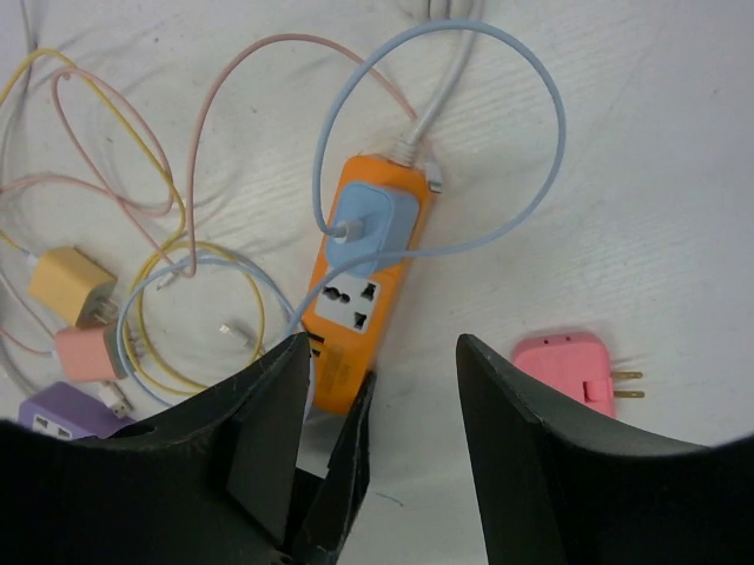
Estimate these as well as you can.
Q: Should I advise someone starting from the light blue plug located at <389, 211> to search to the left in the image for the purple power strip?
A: Yes
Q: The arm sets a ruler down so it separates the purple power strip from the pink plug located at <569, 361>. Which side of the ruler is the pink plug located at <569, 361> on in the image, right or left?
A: Right
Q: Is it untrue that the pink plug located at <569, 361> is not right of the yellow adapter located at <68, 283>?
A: Yes
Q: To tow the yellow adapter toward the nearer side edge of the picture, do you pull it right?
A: No
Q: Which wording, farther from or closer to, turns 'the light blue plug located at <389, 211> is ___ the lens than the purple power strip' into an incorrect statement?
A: Farther from
